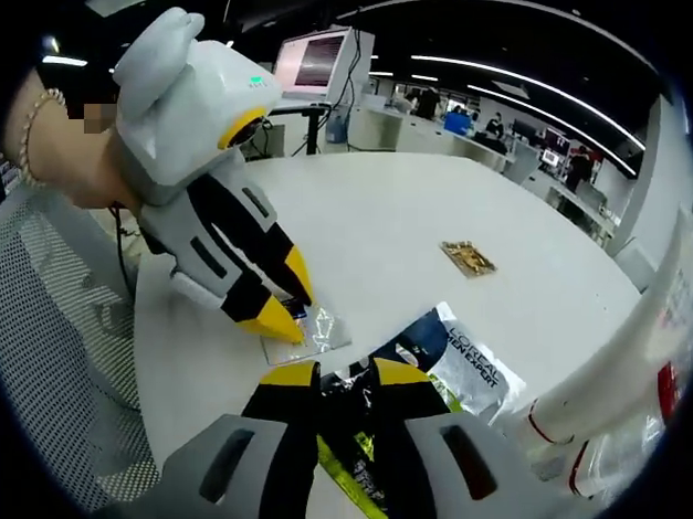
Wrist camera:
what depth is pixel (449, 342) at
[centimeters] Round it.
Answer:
about 17 cm
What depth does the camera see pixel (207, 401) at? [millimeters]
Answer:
about 114 mm
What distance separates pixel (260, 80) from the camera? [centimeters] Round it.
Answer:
about 7 cm
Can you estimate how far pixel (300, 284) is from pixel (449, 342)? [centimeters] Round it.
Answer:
about 13 cm
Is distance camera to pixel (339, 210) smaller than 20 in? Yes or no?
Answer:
yes
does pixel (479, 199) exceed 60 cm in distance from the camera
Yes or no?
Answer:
no
